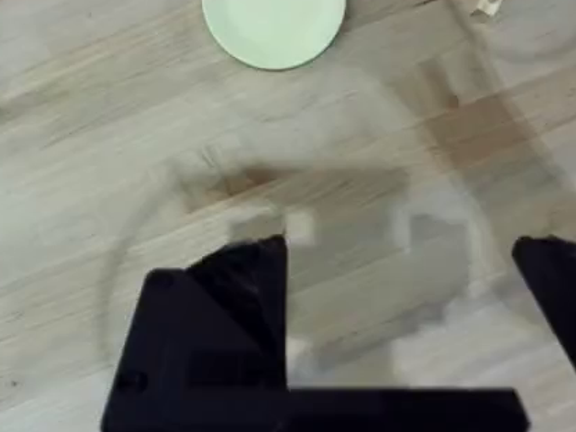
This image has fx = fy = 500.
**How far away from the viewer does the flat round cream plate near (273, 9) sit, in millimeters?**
405 mm

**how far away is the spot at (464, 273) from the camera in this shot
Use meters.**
0.410 m

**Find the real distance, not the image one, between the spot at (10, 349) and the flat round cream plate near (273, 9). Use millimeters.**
343 mm

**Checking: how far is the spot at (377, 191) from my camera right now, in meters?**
0.409 m

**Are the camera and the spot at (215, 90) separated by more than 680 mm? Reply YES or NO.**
NO

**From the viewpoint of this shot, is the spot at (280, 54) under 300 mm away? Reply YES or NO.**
NO

